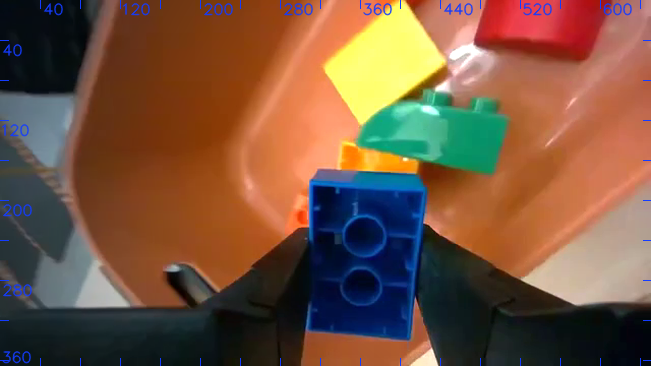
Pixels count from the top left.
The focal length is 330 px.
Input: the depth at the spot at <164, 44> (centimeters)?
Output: 11
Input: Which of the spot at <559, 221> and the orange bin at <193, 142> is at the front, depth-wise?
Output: spot at <559, 221>
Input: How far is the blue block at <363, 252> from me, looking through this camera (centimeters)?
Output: 9
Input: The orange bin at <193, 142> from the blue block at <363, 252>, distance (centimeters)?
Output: 10
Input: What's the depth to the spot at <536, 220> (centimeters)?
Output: 11
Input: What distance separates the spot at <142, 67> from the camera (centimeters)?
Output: 11
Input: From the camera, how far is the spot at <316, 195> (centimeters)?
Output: 9
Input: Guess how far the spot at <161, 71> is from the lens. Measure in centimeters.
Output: 12
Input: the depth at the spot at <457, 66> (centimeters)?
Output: 13
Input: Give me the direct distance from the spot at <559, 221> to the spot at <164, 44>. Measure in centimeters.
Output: 14
